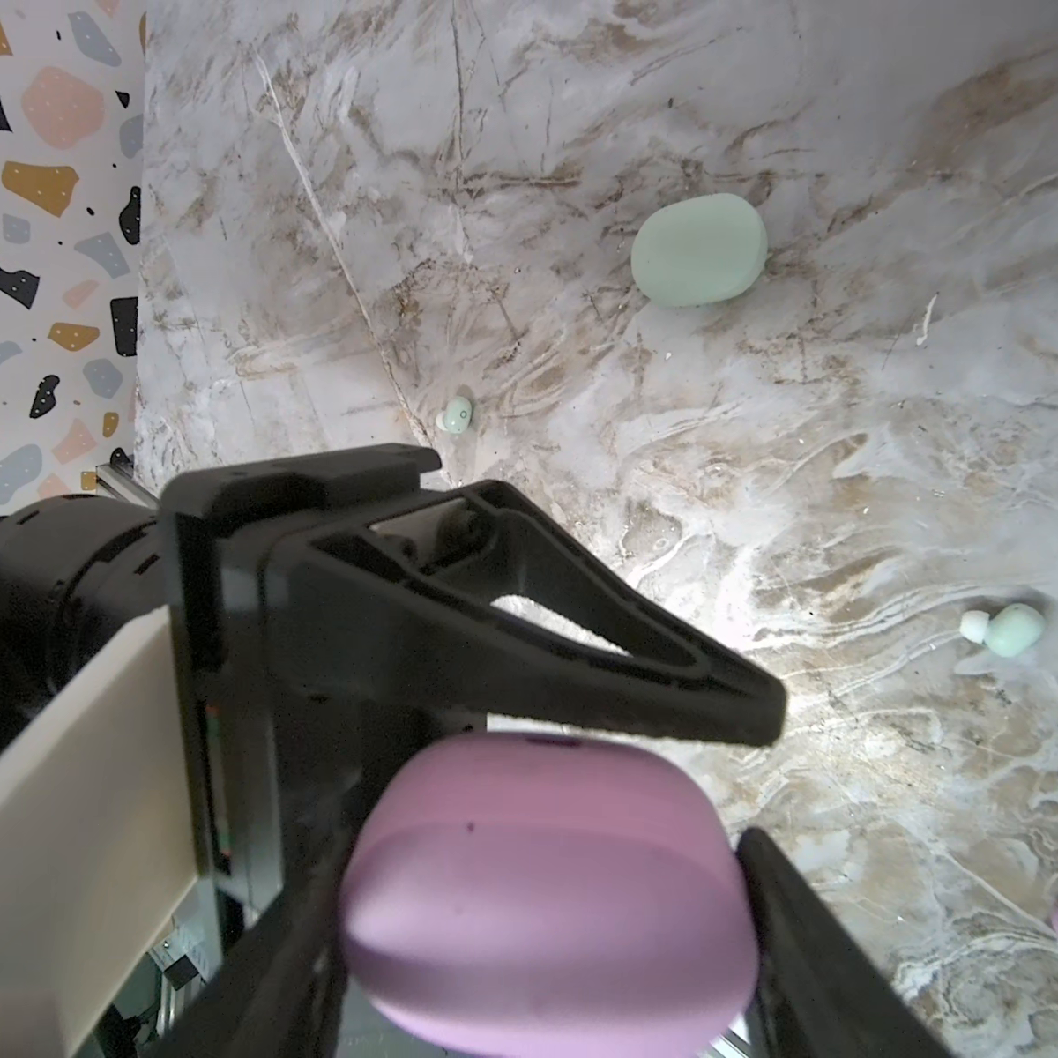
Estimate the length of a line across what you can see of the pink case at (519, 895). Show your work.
Physical span ≈ 5.6 cm
Opposite edges: (340, 895), (745, 895)
Apparent span = 745 - 340 = 405 px
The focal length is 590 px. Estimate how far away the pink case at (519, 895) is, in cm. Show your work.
Depth = focal length × physical span / apparent span = 590 × 5.6 / 405 = 8.2 cm
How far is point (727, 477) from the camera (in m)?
0.30
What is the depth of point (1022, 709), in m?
0.25
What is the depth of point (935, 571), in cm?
25.6
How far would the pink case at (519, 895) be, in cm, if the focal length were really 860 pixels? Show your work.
Depth = focal length × physical span / apparent span = 860 × 5.6 / 405 = 11.9 cm
